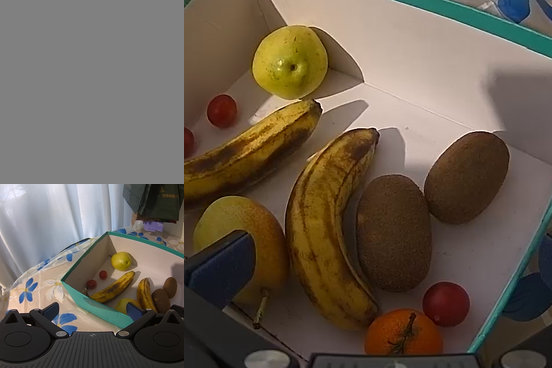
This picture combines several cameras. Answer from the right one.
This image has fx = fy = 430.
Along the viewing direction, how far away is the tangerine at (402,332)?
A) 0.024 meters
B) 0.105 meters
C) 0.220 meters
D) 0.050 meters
C)
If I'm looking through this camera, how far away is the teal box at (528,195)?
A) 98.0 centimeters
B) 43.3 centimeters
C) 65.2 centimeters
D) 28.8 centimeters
D)
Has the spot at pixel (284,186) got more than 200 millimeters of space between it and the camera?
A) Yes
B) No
A)
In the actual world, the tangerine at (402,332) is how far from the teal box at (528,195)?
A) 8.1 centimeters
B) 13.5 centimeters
B)
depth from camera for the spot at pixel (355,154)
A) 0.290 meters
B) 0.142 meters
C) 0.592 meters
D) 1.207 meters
A)
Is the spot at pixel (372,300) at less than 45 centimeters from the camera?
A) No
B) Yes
B)
